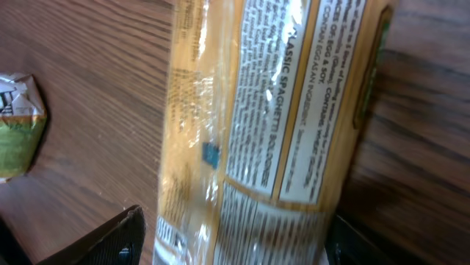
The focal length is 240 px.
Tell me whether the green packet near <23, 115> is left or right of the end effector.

left

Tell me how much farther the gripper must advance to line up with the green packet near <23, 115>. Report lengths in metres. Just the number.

0.124

